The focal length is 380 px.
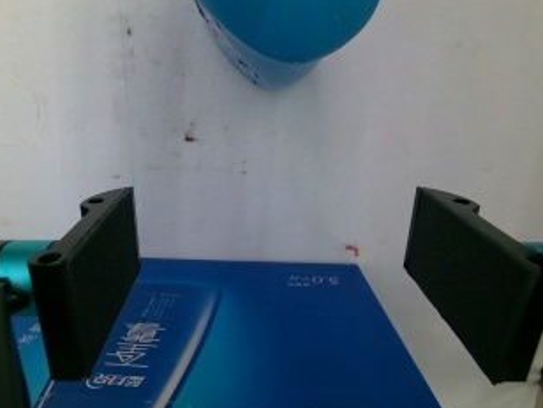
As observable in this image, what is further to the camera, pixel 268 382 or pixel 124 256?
pixel 268 382

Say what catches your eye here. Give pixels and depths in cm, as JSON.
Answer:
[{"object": "blue bottle", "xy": [286, 32], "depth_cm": 9.9}, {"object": "white counter", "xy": [43, 124], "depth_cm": 24.5}, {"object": "blue box", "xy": [263, 343], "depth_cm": 17.7}]

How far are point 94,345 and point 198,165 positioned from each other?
0.189 meters

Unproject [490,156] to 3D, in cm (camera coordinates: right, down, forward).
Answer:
(14.3, -3.1, 26.2)

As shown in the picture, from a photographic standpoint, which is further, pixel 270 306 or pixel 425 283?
pixel 270 306

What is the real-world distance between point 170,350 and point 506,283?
0.449ft

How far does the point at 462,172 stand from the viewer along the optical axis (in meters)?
0.264

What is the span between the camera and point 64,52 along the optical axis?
0.234 metres

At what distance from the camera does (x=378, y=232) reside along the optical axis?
0.272 meters

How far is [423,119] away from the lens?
0.255 meters

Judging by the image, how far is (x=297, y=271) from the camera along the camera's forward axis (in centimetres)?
25.9

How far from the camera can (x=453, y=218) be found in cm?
9.2

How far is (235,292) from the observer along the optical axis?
0.225 meters

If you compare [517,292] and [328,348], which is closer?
[517,292]

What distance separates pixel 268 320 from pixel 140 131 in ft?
0.483

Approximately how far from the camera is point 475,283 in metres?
0.085

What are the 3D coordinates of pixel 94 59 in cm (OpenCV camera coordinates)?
(-11.4, -9.3, 23.6)

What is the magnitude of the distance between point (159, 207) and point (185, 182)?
0.086ft
